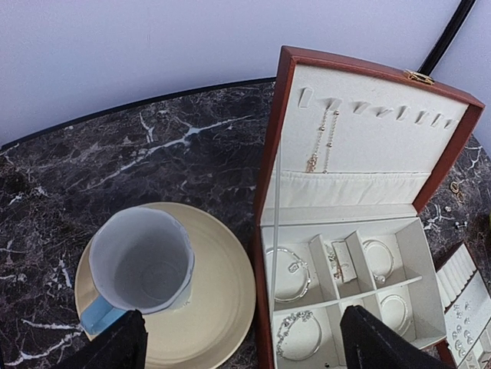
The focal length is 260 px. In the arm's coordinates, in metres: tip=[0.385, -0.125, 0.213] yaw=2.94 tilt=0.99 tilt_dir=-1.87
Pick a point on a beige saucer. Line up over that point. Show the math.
Beige saucer: at (196, 336)
Where the gripper would land: (218, 331)
Gap right in the image: about -0.023 m
Gap up in the image: about -0.006 m
Image right, in the arm's axes = (cos(yaw), sin(yaw)) = (cos(2.94), sin(2.94)) = (-0.980, 0.200)
Image up, in the arm's axes = (-sin(yaw), cos(yaw)) = (-0.200, -0.980)
Move = gap right * image right + gap up * image up = -0.023 * (-0.980, 0.200) + (-0.006) * (-0.200, -0.980) = (0.024, 0.001) m
Goal = tip + move = (0.385, -0.125) + (0.024, 0.001) = (0.409, -0.124) m
Distance to move = sqrt(0.024^2 + 0.001^2) = 0.024 m
Lined up before the move (within 0.02 m)? 0.024 >= 0.02, so no
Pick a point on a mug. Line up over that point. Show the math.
Mug: at (140, 254)
Where the gripper would land: (218, 331)
Gap right in the image: about -0.082 m
Gap up in the image: about 0.071 m
Image right, in the arm's axes = (cos(yaw), sin(yaw)) = (cos(2.94), sin(2.94)) = (-0.980, 0.200)
Image up, in the arm's axes = (-sin(yaw), cos(yaw)) = (-0.200, -0.980)
Move = gap right * image right + gap up * image up = -0.082 * (-0.980, 0.200) + 0.071 * (-0.200, -0.980) = (0.066, -0.086) m
Goal = tip + move = (0.385, -0.125) + (0.066, -0.086) = (0.451, -0.211) m
Distance to move = sqrt(0.066^2 + (-0.086)^2) = 0.108 m
Lined up before the move (within 0.02 m)? 0.108 >= 0.02, so no
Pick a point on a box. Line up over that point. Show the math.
Box: at (365, 138)
Where the gripper would land: (218, 331)
Gap right in the image: about 0.124 m
Gap up in the image: about 0.154 m
Image right, in the arm's axes = (cos(yaw), sin(yaw)) = (cos(2.94), sin(2.94)) = (-0.980, 0.200)
Image up, in the arm's axes = (-sin(yaw), cos(yaw)) = (-0.200, -0.980)
Move = gap right * image right + gap up * image up = 0.124 * (-0.980, 0.200) + 0.154 * (-0.200, -0.980) = (-0.152, -0.126) m
Goal = tip + move = (0.385, -0.125) + (-0.152, -0.126) = (0.233, -0.251) m
Distance to move = sqrt((-0.152)^2 + (-0.126)^2) = 0.197 m
Lined up before the move (within 0.02 m)? 0.197 >= 0.02, so no
